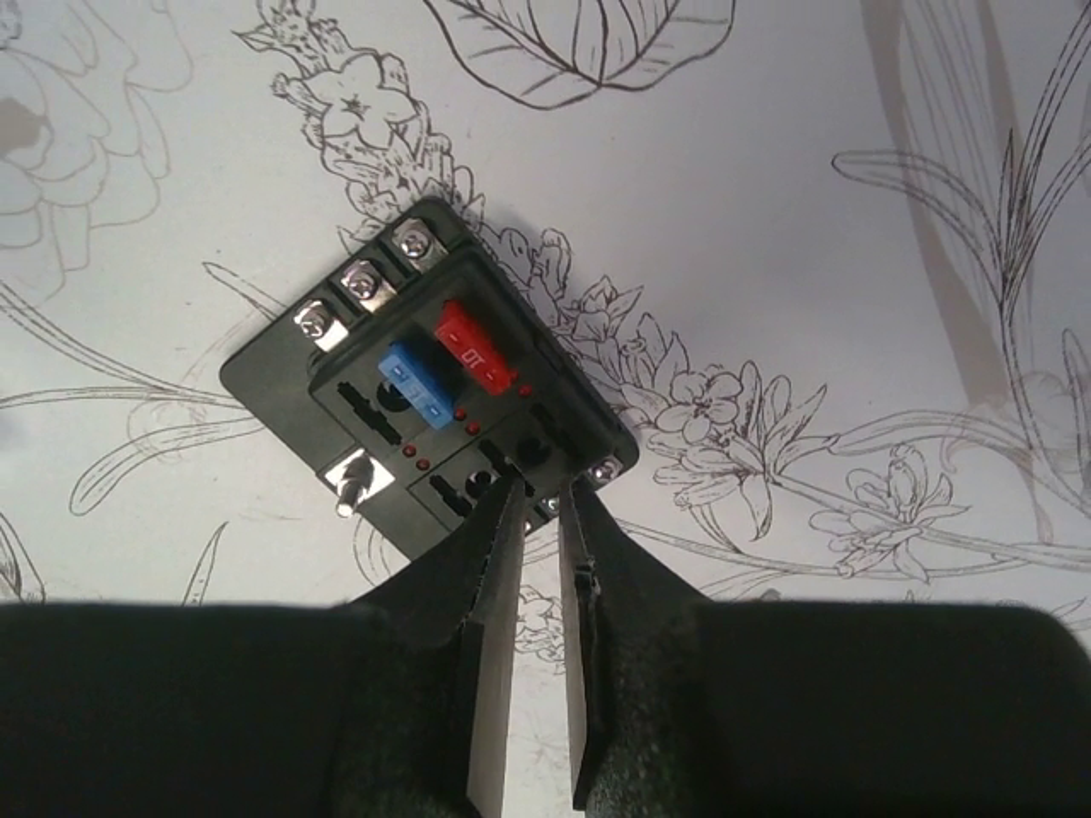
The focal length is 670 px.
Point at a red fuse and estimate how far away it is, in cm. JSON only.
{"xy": [461, 333], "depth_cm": 14.0}
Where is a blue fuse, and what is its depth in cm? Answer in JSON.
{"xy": [399, 365], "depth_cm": 14.2}
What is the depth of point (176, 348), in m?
0.162
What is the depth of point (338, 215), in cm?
15.1
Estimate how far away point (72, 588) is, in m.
0.190
